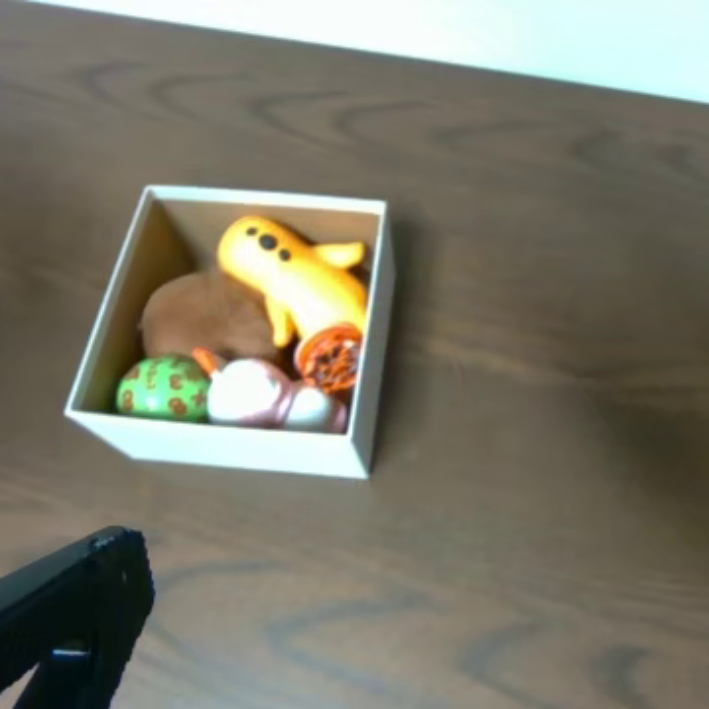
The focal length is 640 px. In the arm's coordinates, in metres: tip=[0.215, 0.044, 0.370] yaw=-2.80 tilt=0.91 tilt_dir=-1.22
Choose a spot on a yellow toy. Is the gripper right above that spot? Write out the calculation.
Yellow toy: pixel (294, 268)
Spot straight below the gripper: (455, 662)
Offset right in the picture ≈ -0.119 m
Offset up in the picture ≈ 0.264 m
Picture right, in the arm's axes = (cos(yaw), sin(yaw)) = (cos(-2.80), sin(-2.80)) = (-0.942, -0.335)
Picture up, in the arm's axes = (-sin(yaw), cos(yaw)) = (0.335, -0.942)
Move = offset right × picture right + offset up × picture up = -0.119 × (-0.942, -0.335) + 0.264 × (0.335, -0.942) = (0.201, -0.209) m
New position = tip + move = (0.215, 0.044) + (0.201, -0.209) = (0.416, -0.165) m
Distance to move = √(0.201² + (-0.209)²) = 0.290 m
Lined up (within 0.02 m)? 0.290 ≥ 0.02, so no
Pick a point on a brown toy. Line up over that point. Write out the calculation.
Brown toy: pixel (205, 312)
Spot straight below the gripper: (455, 662)
Offset right in the picture ≈ -0.177 m
Offset up in the picture ≈ 0.223 m
Picture right, in the arm's axes = (cos(yaw), sin(yaw)) = (cos(-2.80), sin(-2.80)) = (-0.942, -0.335)
Picture up, in the arm's axes = (-sin(yaw), cos(yaw)) = (0.335, -0.942)
Move = offset right × picture right + offset up × picture up = -0.177 × (-0.942, -0.335) + 0.223 × (0.335, -0.942) = (0.241, -0.151) m
New position = tip + move = (0.215, 0.044) + (0.241, -0.151) = (0.456, -0.107) m
Distance to move = √(0.241² + (-0.151)²) = 0.284 m
Lined up already (within 0.02 m)? 0.284 ≥ 0.02, so no
